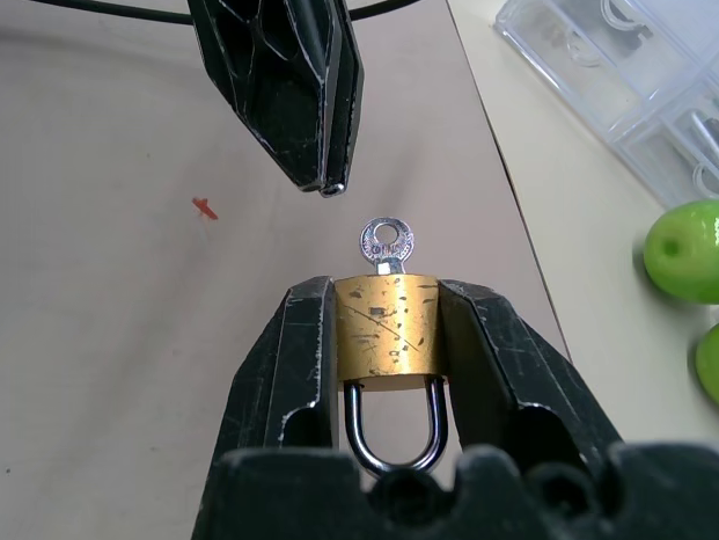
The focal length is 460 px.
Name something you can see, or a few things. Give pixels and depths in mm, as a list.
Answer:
- brass padlock (387,323): 90 mm

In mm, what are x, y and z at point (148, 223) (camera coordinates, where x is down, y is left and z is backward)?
(-22, 99, -211)

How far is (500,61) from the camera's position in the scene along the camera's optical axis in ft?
1.302

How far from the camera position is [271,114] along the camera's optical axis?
0.299 feet

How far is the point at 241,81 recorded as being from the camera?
0.091 m

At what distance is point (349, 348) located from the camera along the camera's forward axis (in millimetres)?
90

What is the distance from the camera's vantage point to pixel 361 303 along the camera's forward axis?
0.093 meters

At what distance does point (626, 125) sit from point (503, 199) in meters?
0.158

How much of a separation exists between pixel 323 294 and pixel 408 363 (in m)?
0.020

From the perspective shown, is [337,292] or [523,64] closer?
[337,292]

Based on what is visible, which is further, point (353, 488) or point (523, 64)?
point (523, 64)

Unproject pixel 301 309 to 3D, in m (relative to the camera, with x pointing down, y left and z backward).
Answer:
(0.007, 0.010, -0.080)

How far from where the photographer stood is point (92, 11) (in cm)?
23.7

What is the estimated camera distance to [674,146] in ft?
1.215

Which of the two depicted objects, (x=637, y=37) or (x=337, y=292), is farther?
(x=637, y=37)

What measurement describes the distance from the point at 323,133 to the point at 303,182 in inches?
0.45

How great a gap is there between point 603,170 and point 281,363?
402 millimetres

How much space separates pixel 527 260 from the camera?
0.306m
